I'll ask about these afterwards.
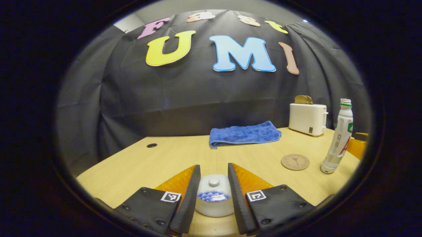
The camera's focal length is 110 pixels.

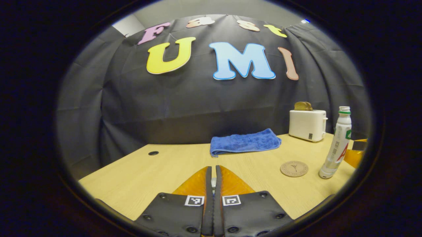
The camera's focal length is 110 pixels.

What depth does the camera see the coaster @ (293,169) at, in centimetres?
21.6 cm
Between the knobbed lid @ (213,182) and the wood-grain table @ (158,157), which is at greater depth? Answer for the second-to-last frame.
the wood-grain table
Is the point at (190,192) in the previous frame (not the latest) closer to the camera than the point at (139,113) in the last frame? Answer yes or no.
yes
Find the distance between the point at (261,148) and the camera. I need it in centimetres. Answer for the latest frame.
42.6 cm
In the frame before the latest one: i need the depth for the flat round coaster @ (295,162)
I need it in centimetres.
21.6 cm
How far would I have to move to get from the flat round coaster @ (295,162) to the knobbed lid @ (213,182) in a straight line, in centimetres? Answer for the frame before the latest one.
28.1 cm
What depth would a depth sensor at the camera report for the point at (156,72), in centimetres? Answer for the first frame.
51.1 cm
